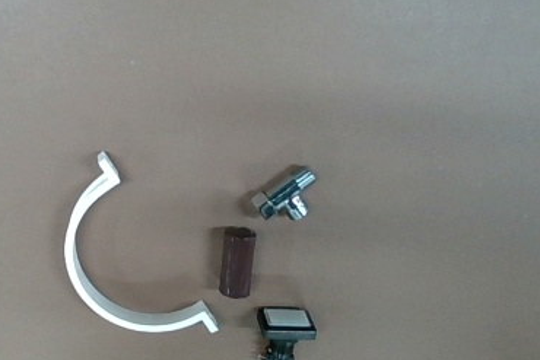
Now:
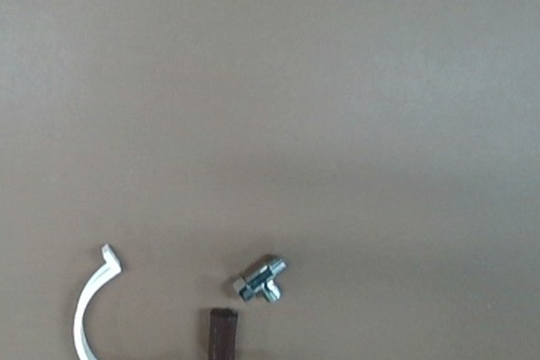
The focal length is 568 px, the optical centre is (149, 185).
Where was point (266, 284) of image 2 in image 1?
[290, 201]
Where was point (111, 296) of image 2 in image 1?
[108, 211]
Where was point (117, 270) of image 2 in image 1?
[115, 181]
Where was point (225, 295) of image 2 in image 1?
[242, 211]
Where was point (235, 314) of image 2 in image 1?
[253, 234]
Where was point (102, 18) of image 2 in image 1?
out of view
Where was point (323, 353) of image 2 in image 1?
[351, 279]
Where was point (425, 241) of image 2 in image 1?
[478, 151]
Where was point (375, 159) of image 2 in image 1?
[428, 51]
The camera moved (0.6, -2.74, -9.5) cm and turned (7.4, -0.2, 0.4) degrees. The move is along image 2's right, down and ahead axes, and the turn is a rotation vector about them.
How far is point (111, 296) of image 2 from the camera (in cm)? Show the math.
Same point in image 1: (108, 211)
Lens distortion: small
Without the rotation = (108, 211) rotated by (-7.4, 0.2, -0.4) degrees = (110, 286)
Disparity in y = 286 - 296 = -10 px
Pixels from centre = 286 - 185 = 101 px
Depth = (focal length * move down - pixels from centre * move ahead) / disparity = (568 * (-2.74) - 101 * (-9.5)) / (-10) = (-1556.32 - (-959.5)) / (-10) = -596.82 / (-10) = 59.7 cm
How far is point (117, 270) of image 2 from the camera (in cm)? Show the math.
Same point in image 1: (115, 181)
Lens distortion: small
Without the rotation = (115, 181) rotated by (-7.4, 0.2, -0.4) degrees = (117, 255)
Disparity in y = 255 - 270 = -15 px
Pixels from centre = 255 - 185 = 70 px
Depth = (focal length * move down - pixels from centre * move ahead) / disparity = (568 * (-2.74) - 70 * (-9.5)) / (-15) = (-1556.32 - (-665)) / (-15) = -891.32 / (-15) = 59.4 cm
